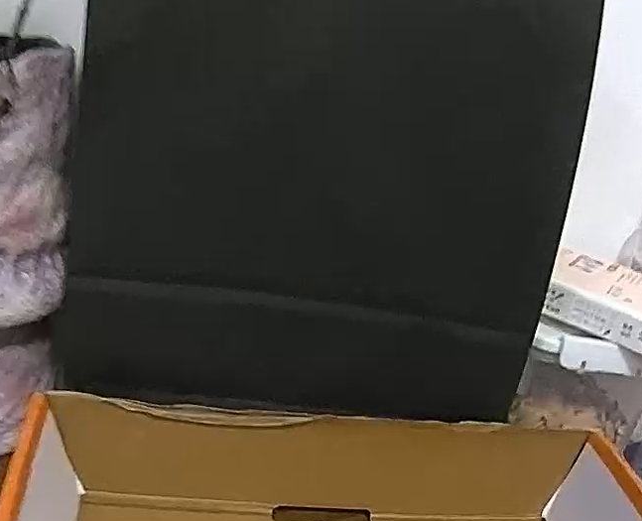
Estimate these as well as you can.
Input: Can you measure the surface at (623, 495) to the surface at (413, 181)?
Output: Straight-line distance, the surface at (623, 495) to the surface at (413, 181): 20.7 cm.
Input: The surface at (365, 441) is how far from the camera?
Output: The camera depth at the surface at (365, 441) is 39.3 cm.
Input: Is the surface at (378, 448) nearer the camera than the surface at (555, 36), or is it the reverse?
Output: Of the surface at (555, 36) and the surface at (378, 448), the one nearer the lens is the surface at (555, 36).
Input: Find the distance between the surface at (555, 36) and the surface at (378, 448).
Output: Between the surface at (555, 36) and the surface at (378, 448), the distance is 23.3 cm.
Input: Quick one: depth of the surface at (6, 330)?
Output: The distance between the camera and the surface at (6, 330) comes out to 37.6 cm.
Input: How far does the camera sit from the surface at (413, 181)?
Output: Relative to the camera, the surface at (413, 181) sits at a depth of 36.3 cm.
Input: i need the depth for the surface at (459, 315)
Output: Along the camera's viewing axis, the surface at (459, 315) is 38.8 cm out.
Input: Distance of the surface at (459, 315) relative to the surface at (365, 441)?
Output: The actual distance between the surface at (365, 441) and the surface at (459, 315) is close to 8.4 cm.
